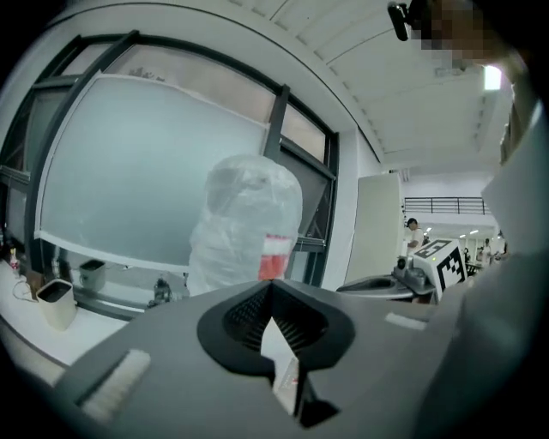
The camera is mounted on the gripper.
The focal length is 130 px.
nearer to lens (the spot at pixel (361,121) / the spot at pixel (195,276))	spot at pixel (195,276)
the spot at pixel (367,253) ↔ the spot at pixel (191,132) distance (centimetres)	175.1
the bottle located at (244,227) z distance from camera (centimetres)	21.8
